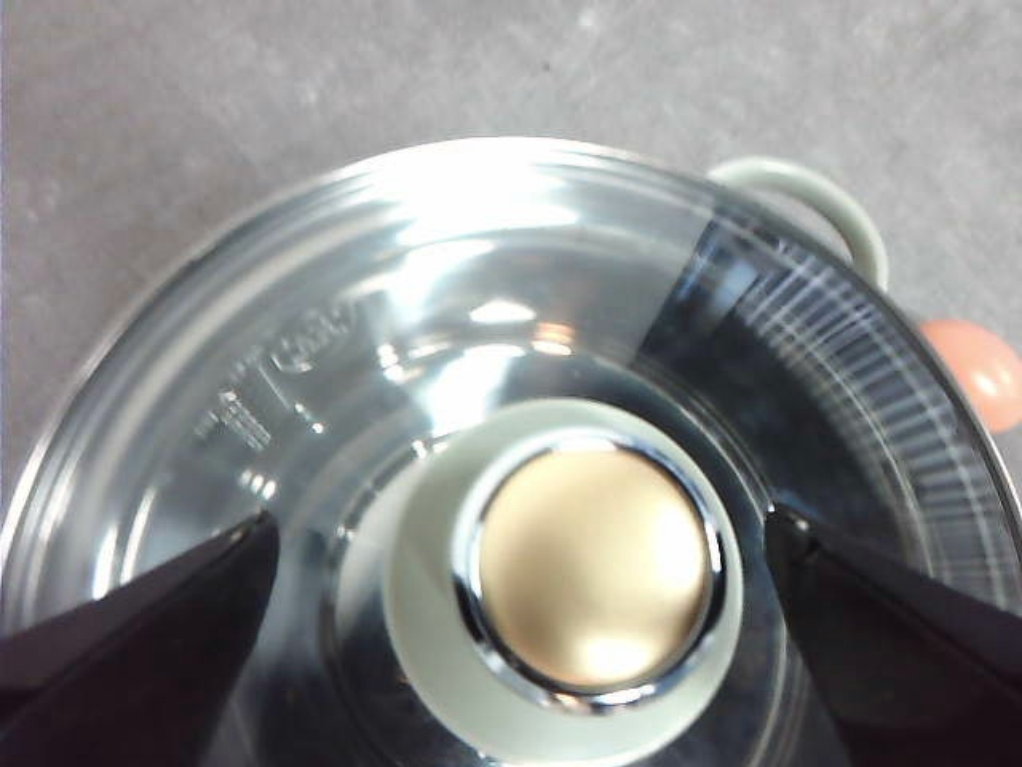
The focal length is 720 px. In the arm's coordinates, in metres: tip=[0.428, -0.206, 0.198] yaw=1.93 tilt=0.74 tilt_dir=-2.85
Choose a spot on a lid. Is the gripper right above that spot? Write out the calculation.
Lid: at (441, 286)
Going straight down, the gripper lands at: (522, 530)
Error right in the picture: about -0.020 m
Error up in the picture: about 0.084 m
Picture right, in the arm's axes = (cos(yaw), sin(yaw)) = (cos(1.93), sin(1.93)) = (-0.352, 0.936)
Picture up, in the arm's axes = (-sin(yaw), cos(yaw)) = (-0.936, -0.352)
Move = error right * picture right + error up * picture up = -0.020 * (-0.352, 0.936) + 0.084 * (-0.936, -0.352) = (-0.072, -0.048) m
Goal = tip + move = (0.428, -0.206) + (-0.072, -0.048) = (0.356, -0.254) m
Length of the move = sqrt((-0.072)^2 + (-0.048)^2) = 0.087 m
Lined up (within 0.02 m)? 0.087 >= 0.02, so no
